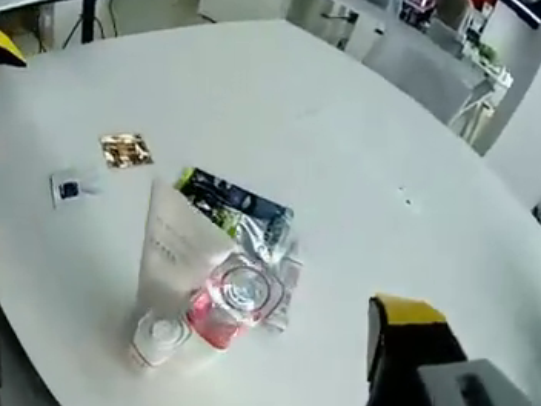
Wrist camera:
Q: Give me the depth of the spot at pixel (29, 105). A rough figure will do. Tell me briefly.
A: Roughly 387 mm.
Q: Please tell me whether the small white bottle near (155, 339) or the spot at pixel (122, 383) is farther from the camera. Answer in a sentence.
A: The spot at pixel (122, 383) lies farther out.
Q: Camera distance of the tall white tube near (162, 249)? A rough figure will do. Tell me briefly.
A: Looks like 185 mm.
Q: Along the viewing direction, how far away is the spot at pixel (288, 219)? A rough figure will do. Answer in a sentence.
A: That's 434 mm.
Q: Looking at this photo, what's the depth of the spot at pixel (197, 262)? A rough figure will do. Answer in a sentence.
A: It's roughly 175 mm from the lens.
